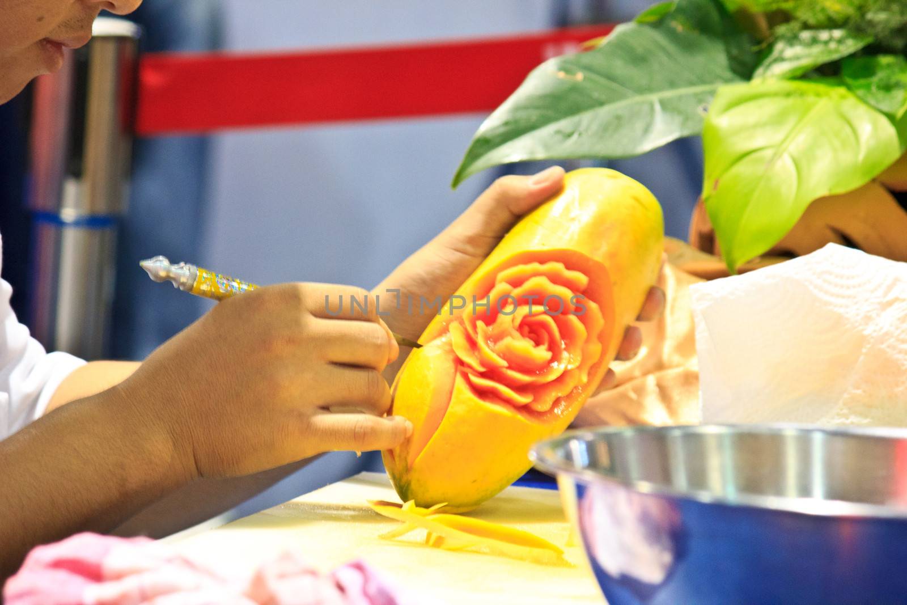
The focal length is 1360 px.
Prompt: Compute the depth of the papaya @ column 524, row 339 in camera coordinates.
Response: 81.5 cm.

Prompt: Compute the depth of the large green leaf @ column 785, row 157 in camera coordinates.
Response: 88.9 cm.

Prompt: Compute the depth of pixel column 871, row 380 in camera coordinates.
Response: 77.1 cm.

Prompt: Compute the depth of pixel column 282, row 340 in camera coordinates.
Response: 78.3 cm.

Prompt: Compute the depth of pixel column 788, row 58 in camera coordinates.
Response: 97.2 cm.

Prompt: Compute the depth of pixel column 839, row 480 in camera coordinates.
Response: 60.6 cm.

